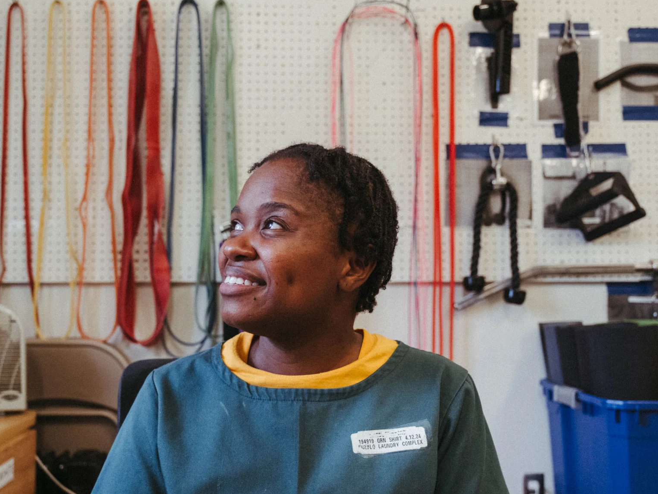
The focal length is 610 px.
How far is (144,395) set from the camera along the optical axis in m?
0.85

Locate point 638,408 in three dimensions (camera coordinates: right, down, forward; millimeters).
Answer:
(717, 376, 1423)

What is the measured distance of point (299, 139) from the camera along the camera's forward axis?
1.80 meters

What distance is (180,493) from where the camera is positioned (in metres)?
0.77

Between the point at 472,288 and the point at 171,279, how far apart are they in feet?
2.89

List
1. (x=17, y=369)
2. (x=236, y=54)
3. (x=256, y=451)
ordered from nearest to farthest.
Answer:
(x=256, y=451) → (x=17, y=369) → (x=236, y=54)

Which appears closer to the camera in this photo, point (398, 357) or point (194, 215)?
point (398, 357)

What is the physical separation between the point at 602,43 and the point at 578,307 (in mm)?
807

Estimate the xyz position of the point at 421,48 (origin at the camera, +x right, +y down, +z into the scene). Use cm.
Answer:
(28, -60, 184)

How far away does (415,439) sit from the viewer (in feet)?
2.68

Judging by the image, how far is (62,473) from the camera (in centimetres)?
154

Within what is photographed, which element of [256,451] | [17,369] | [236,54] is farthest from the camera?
[236,54]

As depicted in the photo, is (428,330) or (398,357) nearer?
(398,357)

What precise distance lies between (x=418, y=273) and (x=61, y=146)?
1.11 meters

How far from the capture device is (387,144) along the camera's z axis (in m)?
1.82

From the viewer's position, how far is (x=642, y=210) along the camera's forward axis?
1766 mm

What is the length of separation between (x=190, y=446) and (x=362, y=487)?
0.76ft

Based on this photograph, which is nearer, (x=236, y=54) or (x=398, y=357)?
(x=398, y=357)

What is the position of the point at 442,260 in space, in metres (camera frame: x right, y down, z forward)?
(0.34, 0.04, 1.81)

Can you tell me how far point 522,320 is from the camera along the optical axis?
6.07ft

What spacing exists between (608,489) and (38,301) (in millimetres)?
1602

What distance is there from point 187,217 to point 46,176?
0.42m

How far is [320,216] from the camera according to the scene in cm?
86
